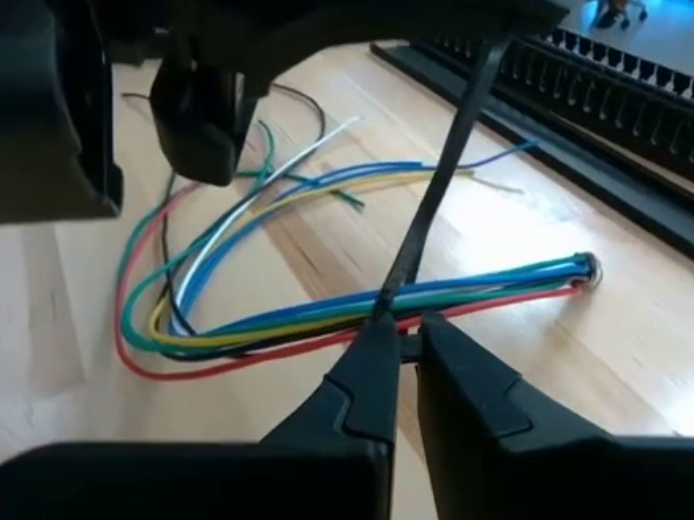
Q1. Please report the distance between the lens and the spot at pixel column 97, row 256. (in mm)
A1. Around 237 mm.

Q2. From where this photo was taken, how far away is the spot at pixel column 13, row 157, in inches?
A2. Around 3.0 in.

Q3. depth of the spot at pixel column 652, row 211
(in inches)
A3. Around 11.1 in.

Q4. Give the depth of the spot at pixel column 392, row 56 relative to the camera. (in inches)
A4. Around 17.3 in.

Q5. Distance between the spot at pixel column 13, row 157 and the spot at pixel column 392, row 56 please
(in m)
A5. Around 0.406 m.

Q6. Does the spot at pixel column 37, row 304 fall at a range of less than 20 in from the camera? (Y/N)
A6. Y.

